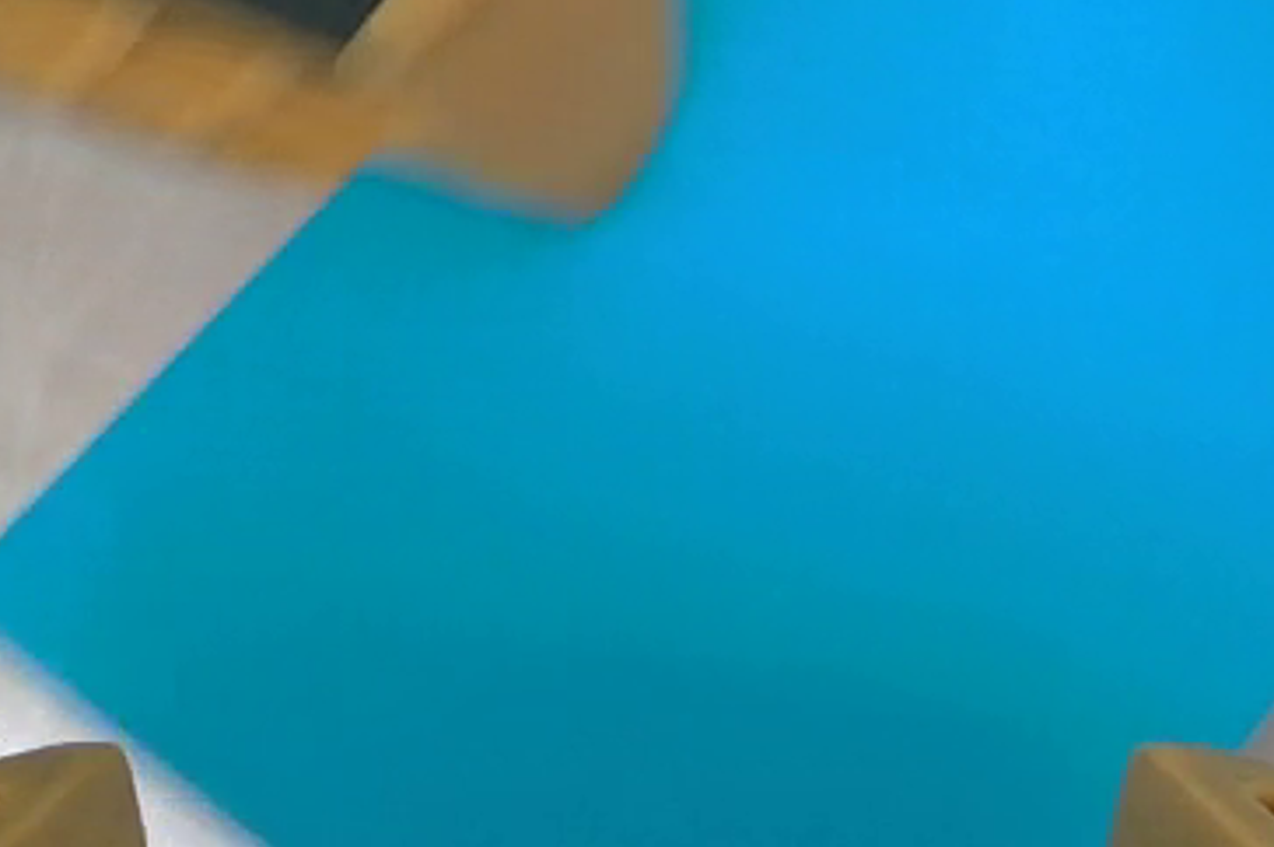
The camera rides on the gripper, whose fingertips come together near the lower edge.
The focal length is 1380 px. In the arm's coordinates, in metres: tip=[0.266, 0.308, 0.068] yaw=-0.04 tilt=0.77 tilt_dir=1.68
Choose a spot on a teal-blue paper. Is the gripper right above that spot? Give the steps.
Teal-blue paper: at (680, 600)
Going straight down, the gripper lands at: (672, 792)
Gap right in the picture ≈ 0.000 m
Gap up in the picture ≈ 0.016 m
Picture right, in the arm's axes = (cos(yaw), sin(yaw)) = (cos(-0.04), sin(-0.04)) = (0.999, -0.040)
Picture up, in the arm's axes = (-sin(yaw), cos(yaw)) = (0.040, 0.999)
Move = gap right * picture right + gap up * picture up = 0.000 * (0.999, -0.040) + 0.016 * (0.040, 0.999) = (0.001, 0.016) m
Goal = tip + move = (0.266, 0.308) + (0.001, 0.016) = (0.267, 0.324) m
Length of the move = sqrt(0.001^2 + 0.016^2) = 0.016 m
Lined up (within 0.02 m)? 0.016 < 0.02, so yes
